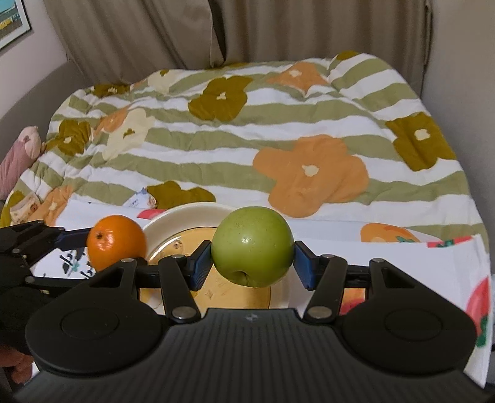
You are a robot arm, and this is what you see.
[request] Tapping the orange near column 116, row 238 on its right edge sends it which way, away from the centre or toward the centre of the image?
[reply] away from the centre
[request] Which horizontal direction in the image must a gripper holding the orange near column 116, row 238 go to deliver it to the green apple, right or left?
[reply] right
